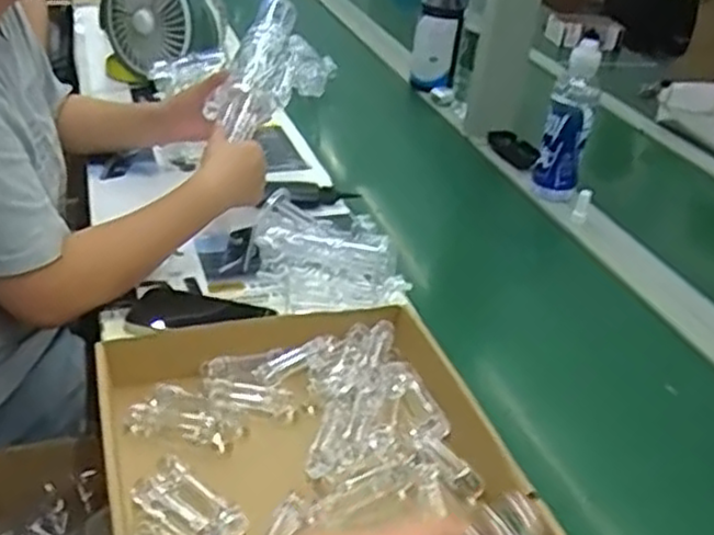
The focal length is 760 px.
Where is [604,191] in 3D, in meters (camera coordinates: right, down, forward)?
(0.889, -0.273, 2.743)

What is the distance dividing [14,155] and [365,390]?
0.413 meters

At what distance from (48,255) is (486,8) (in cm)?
87.6

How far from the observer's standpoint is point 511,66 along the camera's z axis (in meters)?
1.331

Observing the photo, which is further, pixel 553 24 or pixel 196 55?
pixel 553 24

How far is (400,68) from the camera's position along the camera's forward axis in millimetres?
1584

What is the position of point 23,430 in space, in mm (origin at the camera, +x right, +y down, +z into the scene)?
(-385, 188, 883)

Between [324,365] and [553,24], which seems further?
[553,24]

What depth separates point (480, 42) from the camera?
1.332 meters

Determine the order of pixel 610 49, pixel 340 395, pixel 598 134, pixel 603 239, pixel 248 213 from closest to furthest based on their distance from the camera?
pixel 340 395 → pixel 248 213 → pixel 603 239 → pixel 610 49 → pixel 598 134

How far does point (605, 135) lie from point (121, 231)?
2176 mm

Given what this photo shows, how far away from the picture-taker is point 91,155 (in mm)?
1116

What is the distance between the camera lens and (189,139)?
3.637ft

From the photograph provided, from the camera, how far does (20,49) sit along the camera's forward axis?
3.048 feet

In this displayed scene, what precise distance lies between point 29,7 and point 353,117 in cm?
96.7

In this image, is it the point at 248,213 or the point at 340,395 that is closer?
the point at 340,395

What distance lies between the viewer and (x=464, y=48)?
1.424 m

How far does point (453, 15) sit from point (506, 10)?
23.3cm

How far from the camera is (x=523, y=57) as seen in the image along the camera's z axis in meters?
1.320

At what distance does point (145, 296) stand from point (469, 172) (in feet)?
3.029

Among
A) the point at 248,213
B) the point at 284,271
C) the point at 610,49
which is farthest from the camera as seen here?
the point at 610,49

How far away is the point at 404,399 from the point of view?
71.8cm

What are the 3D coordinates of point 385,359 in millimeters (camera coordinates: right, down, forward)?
(28, 90, 750)
